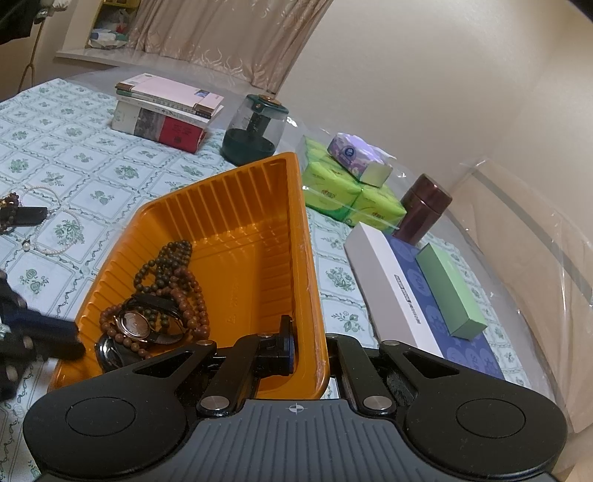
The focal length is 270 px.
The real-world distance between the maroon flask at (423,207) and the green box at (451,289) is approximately 29.5 cm.
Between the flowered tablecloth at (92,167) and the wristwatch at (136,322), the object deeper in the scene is the flowered tablecloth.
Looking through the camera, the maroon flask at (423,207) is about 64.4 cm away.
